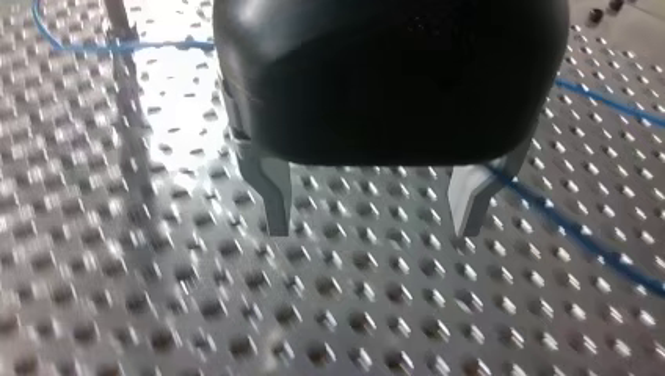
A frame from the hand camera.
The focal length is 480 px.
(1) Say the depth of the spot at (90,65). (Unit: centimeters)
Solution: 27 cm
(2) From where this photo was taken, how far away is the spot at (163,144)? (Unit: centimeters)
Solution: 24 cm
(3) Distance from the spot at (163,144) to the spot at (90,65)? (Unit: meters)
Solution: 0.08 m
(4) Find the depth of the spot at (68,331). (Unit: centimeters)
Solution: 17 cm
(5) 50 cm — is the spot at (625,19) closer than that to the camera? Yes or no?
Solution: yes
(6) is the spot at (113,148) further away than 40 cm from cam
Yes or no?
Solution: no
